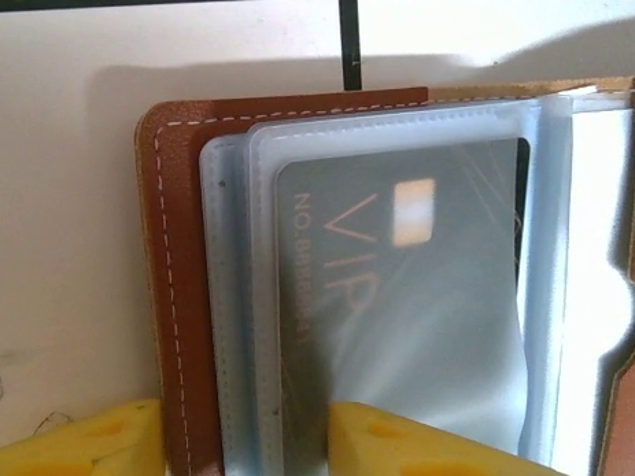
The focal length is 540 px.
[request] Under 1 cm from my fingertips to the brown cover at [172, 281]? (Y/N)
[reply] N.
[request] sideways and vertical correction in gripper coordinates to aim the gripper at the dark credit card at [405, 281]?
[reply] Right by 28 mm / up by 22 mm.
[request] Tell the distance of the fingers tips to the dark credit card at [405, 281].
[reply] 37 mm.
